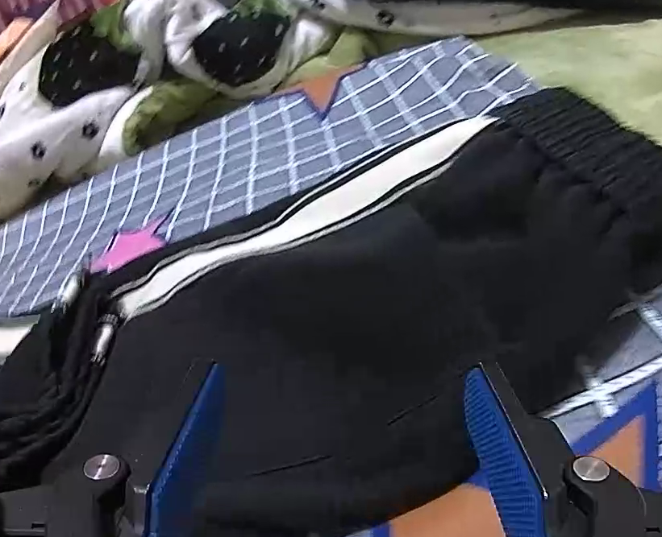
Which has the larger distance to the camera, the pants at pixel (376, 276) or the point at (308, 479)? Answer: My answer is the pants at pixel (376, 276).
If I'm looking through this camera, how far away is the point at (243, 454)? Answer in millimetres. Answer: I'd estimate 209 millimetres.
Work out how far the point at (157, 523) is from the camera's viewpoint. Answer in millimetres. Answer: Estimated at 67 millimetres.
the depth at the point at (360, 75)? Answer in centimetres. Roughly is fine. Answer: Estimated at 56 centimetres.
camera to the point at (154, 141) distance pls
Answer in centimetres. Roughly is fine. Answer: Roughly 70 centimetres from the viewpoint.
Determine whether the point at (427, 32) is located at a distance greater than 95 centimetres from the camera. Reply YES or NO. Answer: NO
